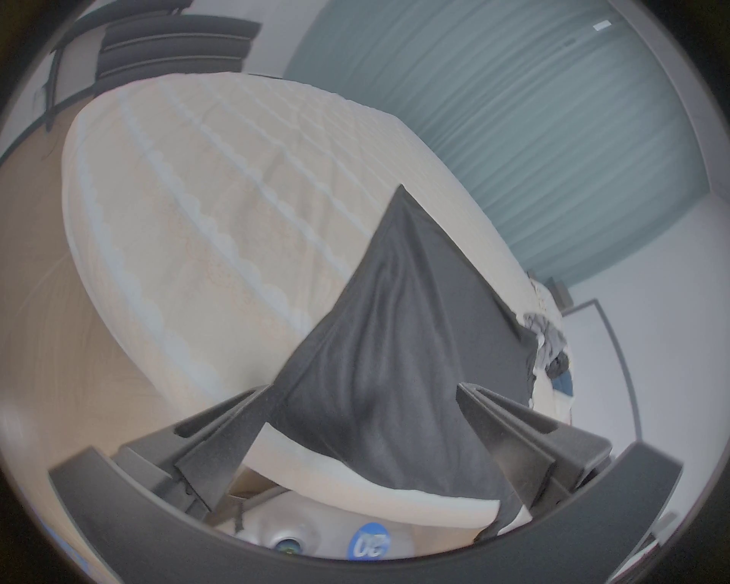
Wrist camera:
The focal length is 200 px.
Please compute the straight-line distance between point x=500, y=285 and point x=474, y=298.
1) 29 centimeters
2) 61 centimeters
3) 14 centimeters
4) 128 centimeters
1
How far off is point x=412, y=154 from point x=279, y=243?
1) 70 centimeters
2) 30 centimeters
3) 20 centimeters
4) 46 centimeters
1
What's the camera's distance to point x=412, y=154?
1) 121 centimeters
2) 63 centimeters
2
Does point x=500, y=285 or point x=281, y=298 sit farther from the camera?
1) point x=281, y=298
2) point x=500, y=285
2
